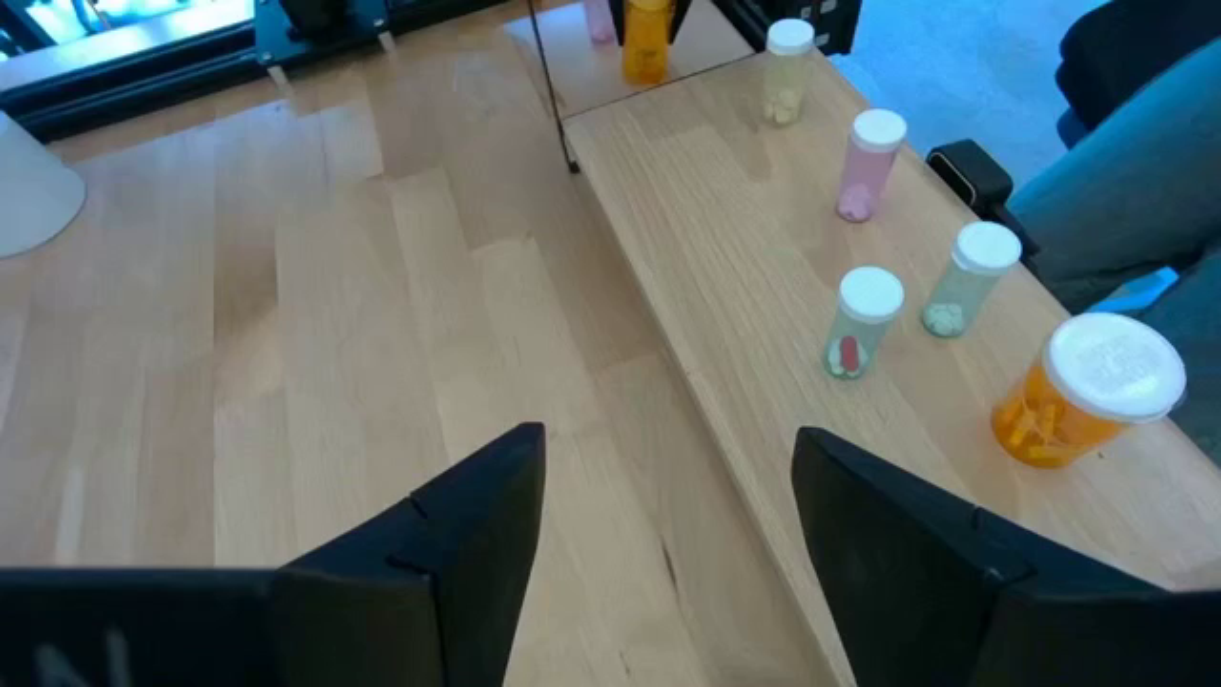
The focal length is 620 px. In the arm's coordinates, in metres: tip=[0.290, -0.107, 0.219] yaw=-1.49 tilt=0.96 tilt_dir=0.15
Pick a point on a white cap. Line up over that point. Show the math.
White cap: at (1113, 363)
Spot straight below the gripper: (687, 657)
Error right in the picture ~ 0.167 m
Error up in the picture ~ 0.081 m
Picture right, in the arm's axes = (cos(yaw), sin(yaw)) = (cos(-1.49), sin(-1.49)) = (0.081, -0.997)
Picture up, in the arm's axes = (-sin(yaw), cos(yaw)) = (0.997, 0.081)
Move = error right * picture right + error up * picture up = 0.167 * (0.081, -0.997) + 0.081 * (0.997, 0.081) = (0.094, -0.160) m
New position = tip + move = (0.290, -0.107) + (0.094, -0.160) = (0.384, -0.267) m
Length of the move = sqrt(0.094**2 + (-0.160)**2) = 0.186 m
Lined up before the move (within 0.02 m)? 0.186 >= 0.02, so no
